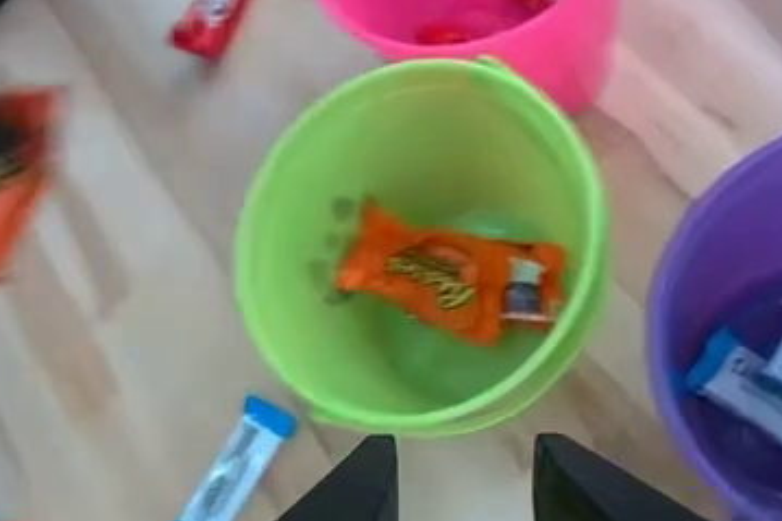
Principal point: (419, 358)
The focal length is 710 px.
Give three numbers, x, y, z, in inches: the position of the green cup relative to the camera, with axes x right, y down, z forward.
(0.4, -3.9, 12.8)

